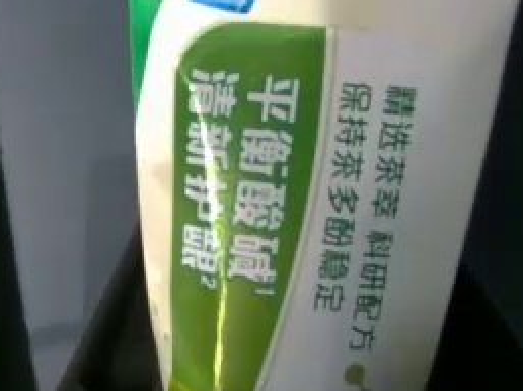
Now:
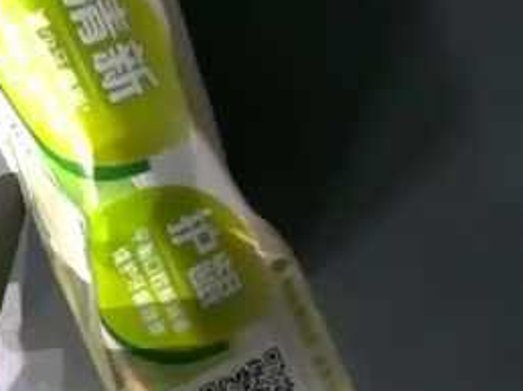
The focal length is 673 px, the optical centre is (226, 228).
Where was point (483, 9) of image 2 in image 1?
out of view
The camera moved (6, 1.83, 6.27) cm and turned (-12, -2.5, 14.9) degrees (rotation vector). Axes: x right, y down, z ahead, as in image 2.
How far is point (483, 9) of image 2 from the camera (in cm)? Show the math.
Same point in image 1: out of view, so can't triangulate
Depth by eye: about 17.0 cm
